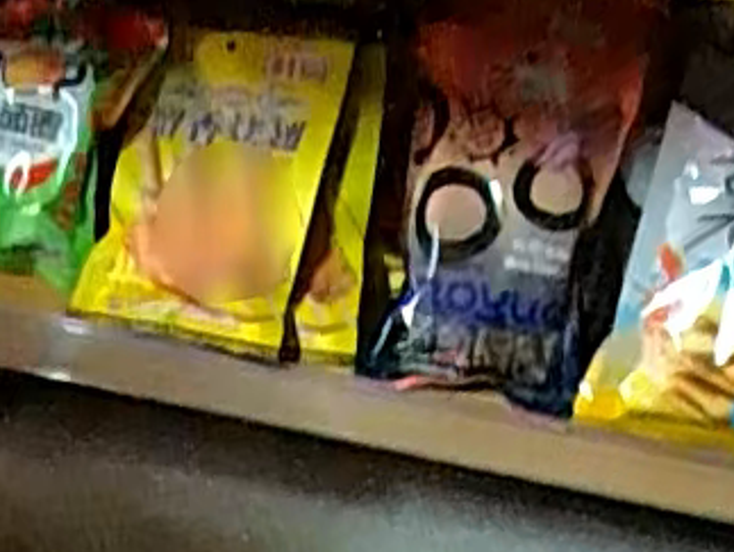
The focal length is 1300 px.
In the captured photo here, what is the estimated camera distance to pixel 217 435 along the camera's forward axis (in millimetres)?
880

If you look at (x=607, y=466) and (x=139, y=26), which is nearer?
(x=607, y=466)

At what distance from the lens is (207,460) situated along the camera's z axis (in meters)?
0.90

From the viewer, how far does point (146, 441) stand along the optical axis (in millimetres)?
889

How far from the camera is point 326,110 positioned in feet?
3.02

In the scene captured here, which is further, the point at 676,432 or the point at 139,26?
the point at 139,26

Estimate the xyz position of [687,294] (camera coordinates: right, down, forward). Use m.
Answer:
(0.202, 0.012, 0.818)

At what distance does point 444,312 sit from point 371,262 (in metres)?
0.06

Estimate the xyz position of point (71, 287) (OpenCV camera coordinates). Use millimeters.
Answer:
(-202, 8, 893)

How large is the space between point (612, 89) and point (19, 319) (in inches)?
16.82

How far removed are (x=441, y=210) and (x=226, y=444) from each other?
0.710 feet

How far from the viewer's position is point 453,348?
0.85 metres

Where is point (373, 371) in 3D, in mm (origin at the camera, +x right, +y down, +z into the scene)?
(5, 63, 854)

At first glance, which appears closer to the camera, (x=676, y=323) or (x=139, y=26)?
(x=676, y=323)

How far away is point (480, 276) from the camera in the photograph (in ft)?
2.77

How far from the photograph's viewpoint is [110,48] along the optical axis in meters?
0.95

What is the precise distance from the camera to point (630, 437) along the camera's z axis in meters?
0.81

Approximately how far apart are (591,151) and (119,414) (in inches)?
14.34

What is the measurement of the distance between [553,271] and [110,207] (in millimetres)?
311

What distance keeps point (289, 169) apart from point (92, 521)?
0.946ft

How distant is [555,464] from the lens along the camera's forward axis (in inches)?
32.44
